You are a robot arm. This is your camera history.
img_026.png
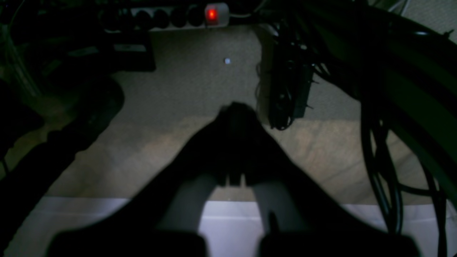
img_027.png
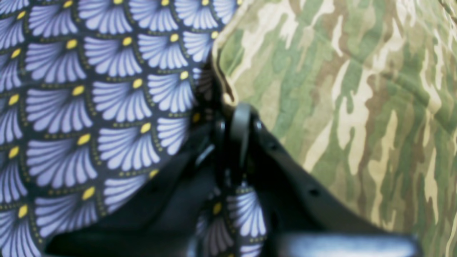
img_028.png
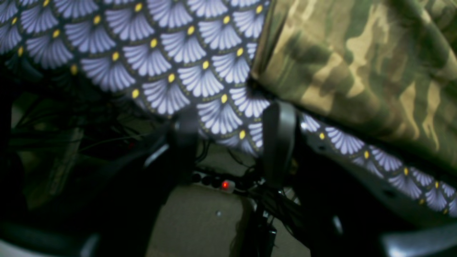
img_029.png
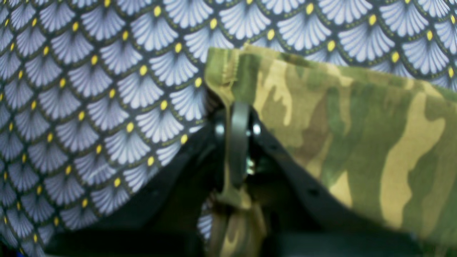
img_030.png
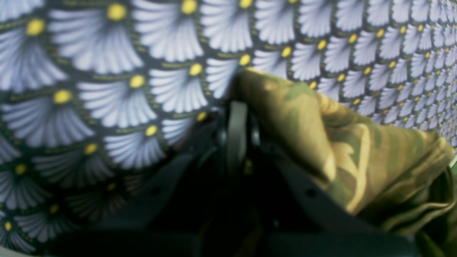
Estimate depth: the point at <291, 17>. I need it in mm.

109

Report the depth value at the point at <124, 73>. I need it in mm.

86

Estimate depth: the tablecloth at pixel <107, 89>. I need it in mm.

86

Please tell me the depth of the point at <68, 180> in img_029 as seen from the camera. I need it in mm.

136

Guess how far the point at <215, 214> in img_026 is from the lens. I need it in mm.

1067

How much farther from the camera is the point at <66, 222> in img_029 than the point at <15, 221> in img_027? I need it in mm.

55

